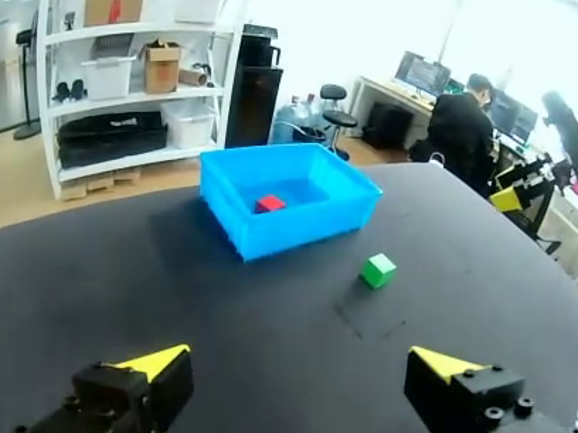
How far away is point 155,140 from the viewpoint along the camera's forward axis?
5.576 feet

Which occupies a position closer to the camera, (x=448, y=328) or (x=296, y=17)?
(x=448, y=328)

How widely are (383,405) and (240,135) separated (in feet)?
6.847

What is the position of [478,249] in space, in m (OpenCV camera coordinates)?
(0.376, 0.059, 0.506)

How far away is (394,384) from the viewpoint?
25.6cm

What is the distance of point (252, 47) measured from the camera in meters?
1.841

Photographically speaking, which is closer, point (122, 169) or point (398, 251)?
point (398, 251)

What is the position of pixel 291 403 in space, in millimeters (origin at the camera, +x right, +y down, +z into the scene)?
(1, 164, 225)

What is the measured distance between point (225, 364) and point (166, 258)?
0.153 meters

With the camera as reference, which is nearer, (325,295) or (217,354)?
(217,354)

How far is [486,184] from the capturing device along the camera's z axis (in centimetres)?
164.2

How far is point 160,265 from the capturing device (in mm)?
325

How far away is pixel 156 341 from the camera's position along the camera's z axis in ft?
0.812

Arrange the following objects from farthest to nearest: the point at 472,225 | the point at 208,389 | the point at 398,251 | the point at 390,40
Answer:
the point at 390,40, the point at 472,225, the point at 398,251, the point at 208,389

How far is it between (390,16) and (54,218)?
10.386 ft

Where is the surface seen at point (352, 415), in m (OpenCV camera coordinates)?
(0.057, 0.180, 0.223)

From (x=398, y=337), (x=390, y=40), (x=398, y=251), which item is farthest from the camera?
(x=390, y=40)

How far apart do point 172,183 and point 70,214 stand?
1439mm

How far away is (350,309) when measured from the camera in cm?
33.0

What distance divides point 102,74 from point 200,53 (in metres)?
0.826

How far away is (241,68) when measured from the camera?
181.3 cm

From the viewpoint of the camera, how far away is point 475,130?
1.621 meters

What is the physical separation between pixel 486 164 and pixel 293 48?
170.2 cm
